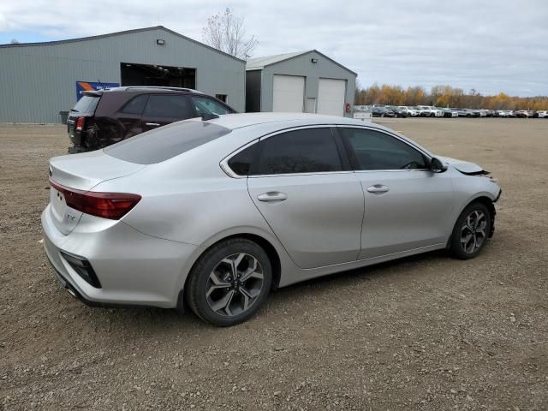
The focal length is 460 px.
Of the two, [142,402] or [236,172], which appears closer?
[142,402]

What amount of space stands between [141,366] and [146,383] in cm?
19

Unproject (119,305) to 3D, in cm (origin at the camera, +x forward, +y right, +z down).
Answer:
(310, -104, 67)

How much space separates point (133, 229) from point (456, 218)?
342cm

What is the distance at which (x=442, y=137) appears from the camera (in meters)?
24.8

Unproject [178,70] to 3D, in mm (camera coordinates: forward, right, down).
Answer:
(33156, -6906, -9755)

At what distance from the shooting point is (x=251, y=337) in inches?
133

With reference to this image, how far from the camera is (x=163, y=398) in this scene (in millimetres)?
2734

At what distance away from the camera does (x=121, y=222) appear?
2.97 metres

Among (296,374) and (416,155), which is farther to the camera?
(416,155)

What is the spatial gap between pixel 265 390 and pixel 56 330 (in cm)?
169

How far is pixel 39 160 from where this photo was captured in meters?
11.4

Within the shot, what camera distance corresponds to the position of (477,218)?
5.08 meters

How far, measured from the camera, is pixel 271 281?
378cm

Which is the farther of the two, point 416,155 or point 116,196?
point 416,155

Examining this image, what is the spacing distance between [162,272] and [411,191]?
8.23 ft

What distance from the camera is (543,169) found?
12.1 meters

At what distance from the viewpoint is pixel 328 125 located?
411 centimetres

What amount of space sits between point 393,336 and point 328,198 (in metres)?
1.20

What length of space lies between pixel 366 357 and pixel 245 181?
5.02 feet

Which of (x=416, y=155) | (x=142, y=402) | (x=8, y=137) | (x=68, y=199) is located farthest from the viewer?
(x=8, y=137)

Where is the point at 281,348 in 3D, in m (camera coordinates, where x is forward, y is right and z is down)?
(3.26, 0.05, 1.02)

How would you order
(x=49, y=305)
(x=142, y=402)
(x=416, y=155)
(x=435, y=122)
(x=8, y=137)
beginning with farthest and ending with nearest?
(x=435, y=122) > (x=8, y=137) > (x=416, y=155) > (x=49, y=305) > (x=142, y=402)
